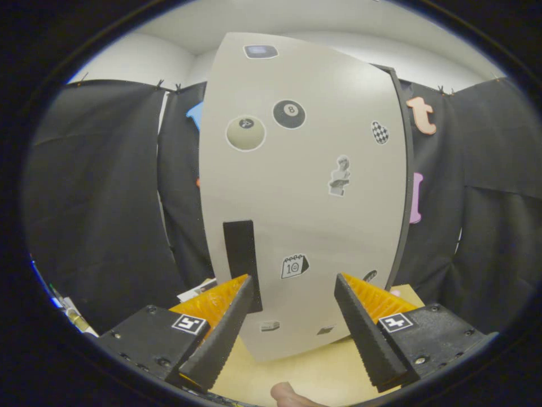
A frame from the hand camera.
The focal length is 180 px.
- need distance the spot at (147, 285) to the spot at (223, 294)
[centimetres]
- approximately 104.0 centimetres
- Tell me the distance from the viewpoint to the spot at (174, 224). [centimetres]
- approximately 94.4 centimetres
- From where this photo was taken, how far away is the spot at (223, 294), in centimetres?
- approximately 12.0 centimetres
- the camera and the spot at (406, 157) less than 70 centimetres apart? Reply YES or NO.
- YES
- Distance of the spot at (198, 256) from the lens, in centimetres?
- approximately 93.9 centimetres
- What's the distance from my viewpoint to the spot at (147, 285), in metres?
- approximately 0.752 metres
